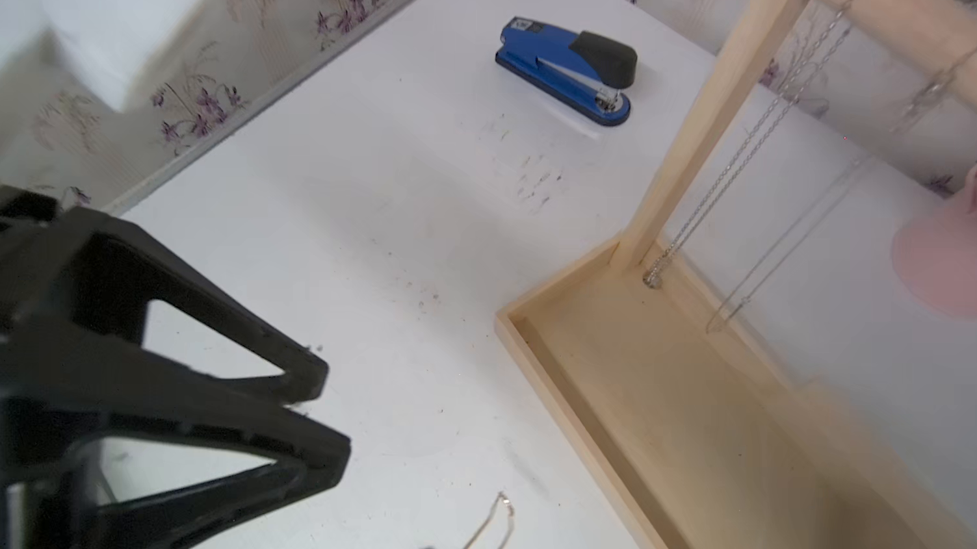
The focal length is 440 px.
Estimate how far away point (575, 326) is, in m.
0.38
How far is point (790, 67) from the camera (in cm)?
44.1
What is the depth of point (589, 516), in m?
0.33
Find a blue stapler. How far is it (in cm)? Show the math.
Pixel: (579, 67)
Edges: (501, 42), (622, 88)
Size in pixels = √((622 − 501)² + (88 − 42)²) = 129 px
Real size ≈ 13.7 cm
Distance = focal length × real size ÷ size in pixels = 440 × 13.7 ÷ 129 = 46.7 cm
